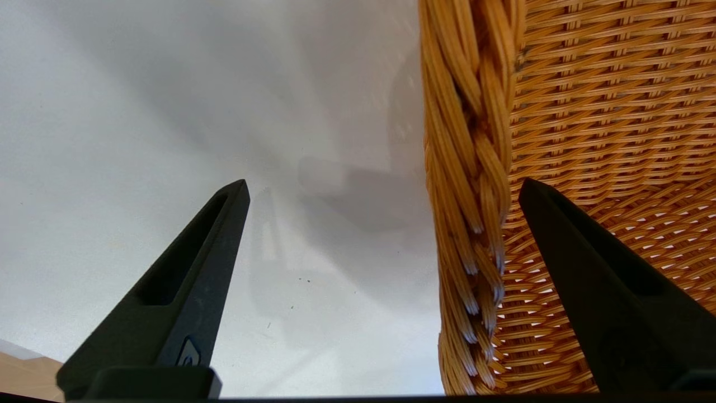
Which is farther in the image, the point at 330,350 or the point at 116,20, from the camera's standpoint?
the point at 330,350

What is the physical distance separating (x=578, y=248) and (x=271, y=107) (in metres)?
0.11

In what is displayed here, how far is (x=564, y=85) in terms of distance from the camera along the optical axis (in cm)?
14.3

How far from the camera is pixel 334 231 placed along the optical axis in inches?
6.87

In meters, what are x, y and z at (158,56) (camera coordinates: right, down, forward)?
(-0.069, -0.051, 0.121)

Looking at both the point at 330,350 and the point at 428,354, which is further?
the point at 428,354

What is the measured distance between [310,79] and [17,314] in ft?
0.53

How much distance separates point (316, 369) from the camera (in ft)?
0.73

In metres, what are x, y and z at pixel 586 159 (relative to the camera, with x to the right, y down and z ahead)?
(0.102, -0.021, 0.163)

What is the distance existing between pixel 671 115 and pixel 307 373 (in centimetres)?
23.3

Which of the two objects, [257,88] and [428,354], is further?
[428,354]

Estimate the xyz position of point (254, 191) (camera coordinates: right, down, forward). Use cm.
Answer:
(-4.6, -0.6, 15.4)

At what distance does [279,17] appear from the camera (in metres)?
0.12

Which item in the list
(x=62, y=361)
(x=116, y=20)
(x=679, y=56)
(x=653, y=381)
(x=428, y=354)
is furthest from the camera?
(x=428, y=354)

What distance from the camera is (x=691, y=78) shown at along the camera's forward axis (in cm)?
15.3

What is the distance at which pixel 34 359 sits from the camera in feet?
0.55

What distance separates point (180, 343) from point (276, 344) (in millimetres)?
143

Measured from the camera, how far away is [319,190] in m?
0.16

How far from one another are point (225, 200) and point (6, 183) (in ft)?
0.30

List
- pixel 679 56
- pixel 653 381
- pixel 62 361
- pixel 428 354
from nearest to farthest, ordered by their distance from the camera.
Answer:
1. pixel 653 381
2. pixel 679 56
3. pixel 62 361
4. pixel 428 354

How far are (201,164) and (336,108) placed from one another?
0.190 feet

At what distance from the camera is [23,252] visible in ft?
0.47

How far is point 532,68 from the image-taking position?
13.7 cm
